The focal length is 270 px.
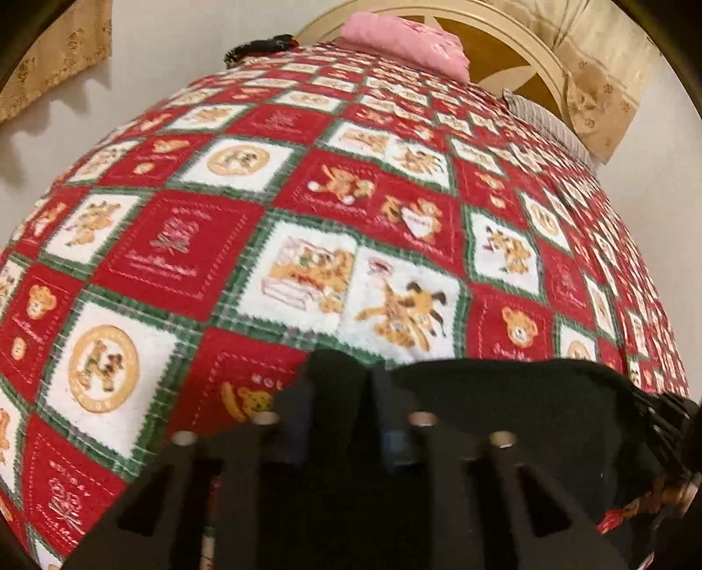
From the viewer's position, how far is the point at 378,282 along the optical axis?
16.3cm

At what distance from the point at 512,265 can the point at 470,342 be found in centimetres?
9.7

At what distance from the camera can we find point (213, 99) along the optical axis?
26.9 cm

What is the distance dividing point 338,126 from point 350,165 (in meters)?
0.09

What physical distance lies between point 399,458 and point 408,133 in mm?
347

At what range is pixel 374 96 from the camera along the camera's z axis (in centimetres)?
37.6

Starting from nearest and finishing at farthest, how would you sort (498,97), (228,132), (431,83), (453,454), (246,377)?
(453,454), (246,377), (228,132), (431,83), (498,97)

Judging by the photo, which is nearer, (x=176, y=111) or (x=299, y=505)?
(x=299, y=505)

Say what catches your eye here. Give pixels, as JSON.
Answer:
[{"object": "folded pink cloth", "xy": [407, 37]}, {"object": "striped pillow", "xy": [548, 118]}]

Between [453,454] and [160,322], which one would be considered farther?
[160,322]

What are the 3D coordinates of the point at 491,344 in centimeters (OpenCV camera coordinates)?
(9.8, 3.0, 15.7)

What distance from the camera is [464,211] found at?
220 mm

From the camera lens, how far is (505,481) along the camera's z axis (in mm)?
48

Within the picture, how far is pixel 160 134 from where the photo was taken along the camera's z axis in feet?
0.69

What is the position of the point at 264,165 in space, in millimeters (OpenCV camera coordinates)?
(-66, -113, 200)

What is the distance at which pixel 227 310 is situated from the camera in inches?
5.23

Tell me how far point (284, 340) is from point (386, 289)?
0.07m

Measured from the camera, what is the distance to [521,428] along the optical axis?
0.396 feet
